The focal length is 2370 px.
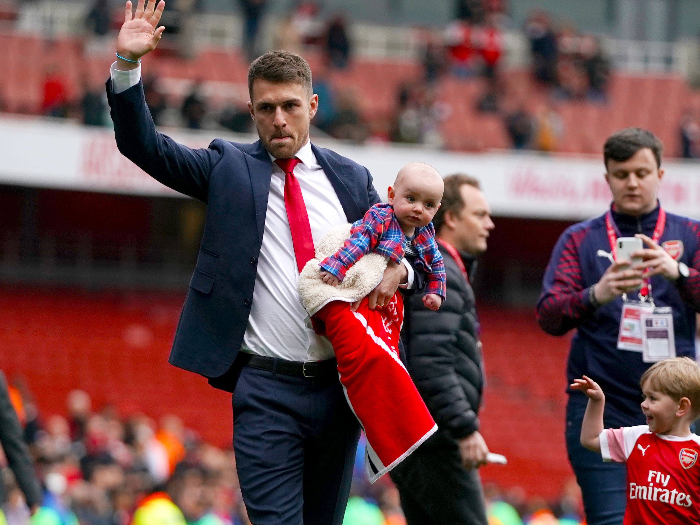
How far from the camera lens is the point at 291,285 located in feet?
25.7

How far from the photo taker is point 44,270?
38983mm

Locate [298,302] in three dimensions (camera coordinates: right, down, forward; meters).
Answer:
(-0.17, 0.13, 7.85)

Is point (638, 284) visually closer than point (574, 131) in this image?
Yes

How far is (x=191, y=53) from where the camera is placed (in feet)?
138

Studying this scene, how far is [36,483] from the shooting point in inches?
489

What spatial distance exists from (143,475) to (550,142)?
1923cm

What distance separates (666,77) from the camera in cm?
4724

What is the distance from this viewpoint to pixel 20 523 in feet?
63.1

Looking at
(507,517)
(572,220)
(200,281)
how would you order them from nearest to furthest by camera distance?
(200,281), (507,517), (572,220)

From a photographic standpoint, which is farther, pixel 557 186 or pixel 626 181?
pixel 557 186

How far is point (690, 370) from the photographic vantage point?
8403mm

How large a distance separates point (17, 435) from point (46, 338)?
2297 centimetres

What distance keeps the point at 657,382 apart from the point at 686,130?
33229mm

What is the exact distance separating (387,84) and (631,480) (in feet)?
119

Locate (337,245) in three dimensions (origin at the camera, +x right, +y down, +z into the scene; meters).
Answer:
(-0.04, -0.06, 7.73)

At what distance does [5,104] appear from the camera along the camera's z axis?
123ft

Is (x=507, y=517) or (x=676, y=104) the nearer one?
(x=507, y=517)

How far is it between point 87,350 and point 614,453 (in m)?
27.1

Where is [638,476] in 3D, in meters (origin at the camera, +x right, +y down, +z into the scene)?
(1.03, 0.76, 8.44)

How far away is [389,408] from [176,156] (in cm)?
107

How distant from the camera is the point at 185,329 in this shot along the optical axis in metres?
7.80

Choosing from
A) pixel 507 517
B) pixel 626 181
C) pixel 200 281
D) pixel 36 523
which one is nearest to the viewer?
pixel 200 281
